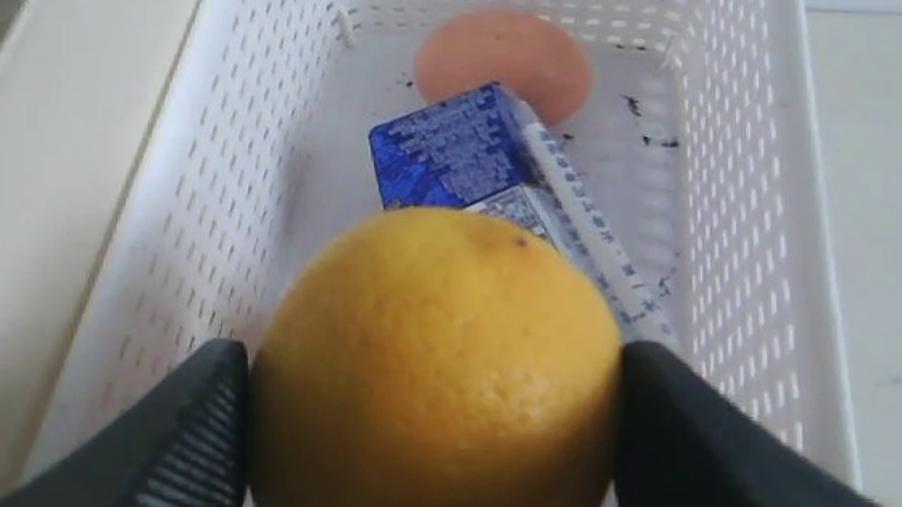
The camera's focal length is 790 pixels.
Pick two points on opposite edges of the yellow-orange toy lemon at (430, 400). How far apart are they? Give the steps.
True span ≈ 4.8 cm
Endpoints: (252, 400), (614, 400)
Span in the image = 614 − 252 = 362 px
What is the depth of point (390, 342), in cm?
9.5
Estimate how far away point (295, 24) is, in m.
0.257
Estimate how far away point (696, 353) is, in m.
0.226
